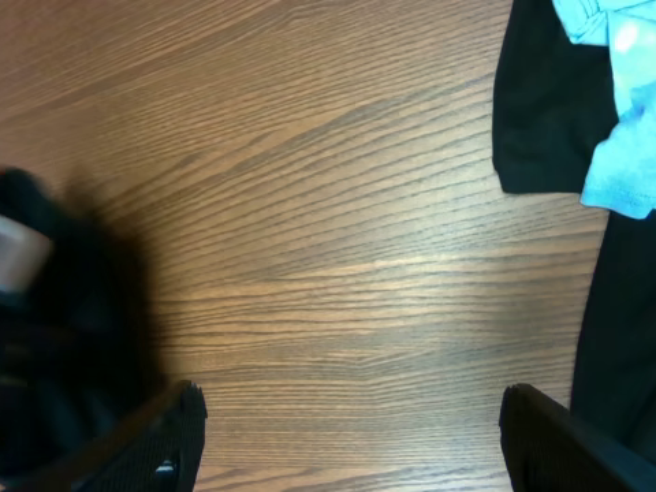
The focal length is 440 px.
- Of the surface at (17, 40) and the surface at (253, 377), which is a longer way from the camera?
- the surface at (17, 40)
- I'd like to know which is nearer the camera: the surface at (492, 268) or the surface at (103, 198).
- the surface at (492, 268)
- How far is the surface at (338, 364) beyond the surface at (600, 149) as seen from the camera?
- about 9.7 cm
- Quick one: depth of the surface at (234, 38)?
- about 37.4 cm
